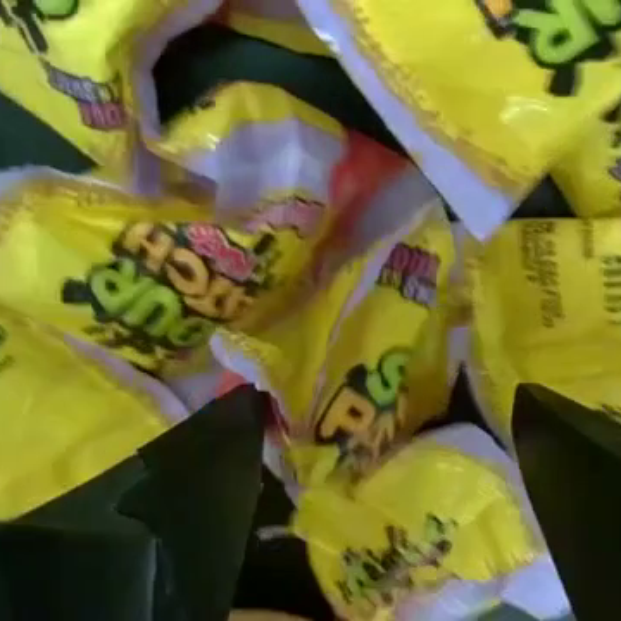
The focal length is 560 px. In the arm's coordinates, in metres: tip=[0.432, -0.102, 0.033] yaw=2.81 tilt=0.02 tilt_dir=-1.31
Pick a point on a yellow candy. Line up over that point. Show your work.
Yellow candy: at (137, 294)
Spot straight below the gripper: (385, 395)
Error right in the picture: about -0.047 m
Error up in the picture: about 0.023 m
Picture right, in the arm's axes = (cos(yaw), sin(yaw)) = (cos(2.81), sin(2.81)) = (-0.946, 0.326)
Picture up, in the arm's axes = (-sin(yaw), cos(yaw)) = (-0.326, -0.946)
Move = error right * picture right + error up * picture up = -0.047 * (-0.946, 0.326) + 0.023 * (-0.326, -0.946) = (0.037, -0.037) m
Target = tip + move = (0.432, -0.102) + (0.037, -0.037) = (0.469, -0.139) m
Distance to move = sqrt(0.037^2 + (-0.037)^2) = 0.052 m
Lined up already (within 0.02 m)? 0.052 >= 0.02, so no
